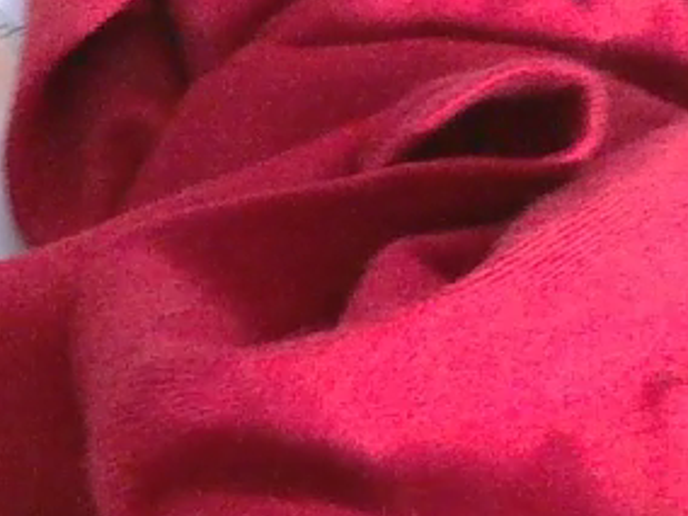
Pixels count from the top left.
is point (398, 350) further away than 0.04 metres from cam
yes
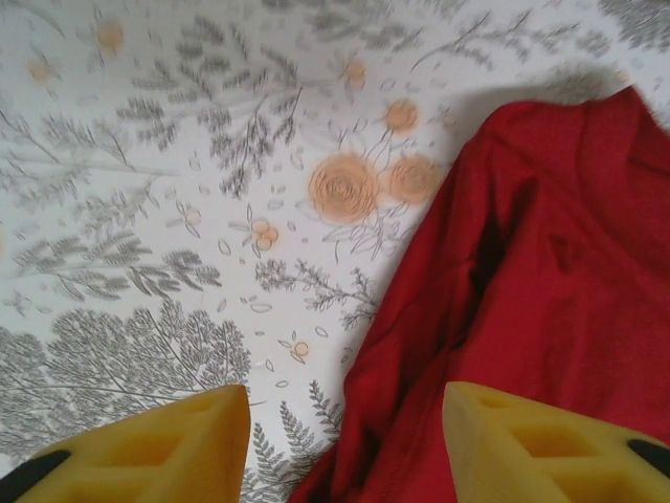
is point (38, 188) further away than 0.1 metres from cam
yes
